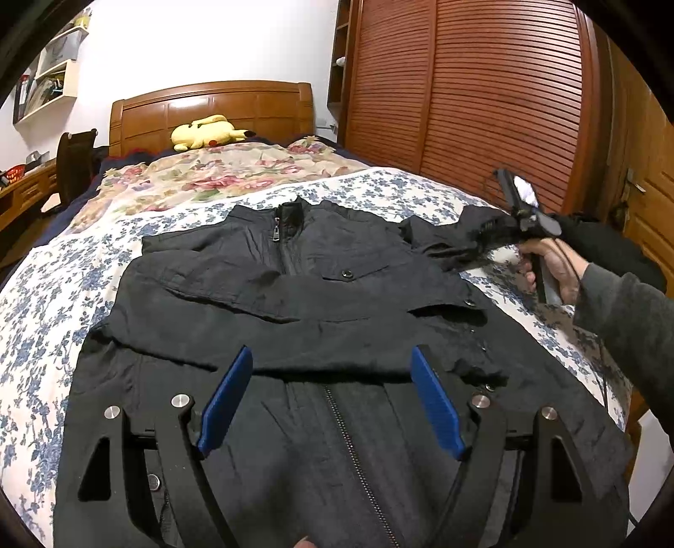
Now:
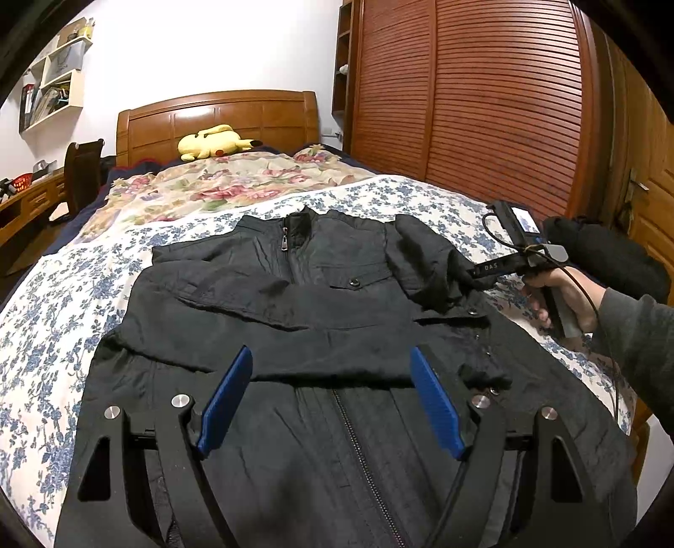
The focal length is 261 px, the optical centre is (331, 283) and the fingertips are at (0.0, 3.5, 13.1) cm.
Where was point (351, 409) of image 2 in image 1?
[343, 405]
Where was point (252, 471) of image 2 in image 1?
[240, 466]
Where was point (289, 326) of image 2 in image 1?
[279, 318]
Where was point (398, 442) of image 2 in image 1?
[391, 439]
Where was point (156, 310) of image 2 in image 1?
[142, 301]
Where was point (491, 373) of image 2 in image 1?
[487, 369]
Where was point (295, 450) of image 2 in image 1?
[284, 447]
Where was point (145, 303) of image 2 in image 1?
[132, 294]
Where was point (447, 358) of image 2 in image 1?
[441, 352]
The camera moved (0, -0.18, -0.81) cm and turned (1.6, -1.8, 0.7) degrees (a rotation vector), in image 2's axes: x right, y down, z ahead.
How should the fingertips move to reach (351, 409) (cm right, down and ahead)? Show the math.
Same point in image 1: (343, 405)
Lens distortion: small
Without the rotation = (343, 405) rotated by (-1.6, 1.8, -0.7) degrees = (353, 414)
Shift in y = 414 − 409 = 5 px, too small to triangulate
Depth ≈ 19.4 cm
Right of the camera ≈ 1.7 cm
Down from the camera ≈ 10.2 cm
Offset = (right, down, depth) − fingertips = (1.7, 10.2, 19.4) − (0.0, 3.5, 13.1) = (1.7, 6.7, 6.3) cm
If I closed now, would that point be between the fingertips? no
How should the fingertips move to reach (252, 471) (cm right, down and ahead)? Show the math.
Same point in image 1: (240, 466)
Lens distortion: too large to triangulate
Depth ≈ 14.2 cm
Right of the camera ≈ -5.5 cm
Down from the camera ≈ 13.1 cm
Offset = (right, down, depth) − fingertips = (-5.5, 13.1, 14.2) − (0.0, 3.5, 13.1) = (-5.5, 9.6, 1.1) cm
If I closed now, would that point be between the fingertips? no
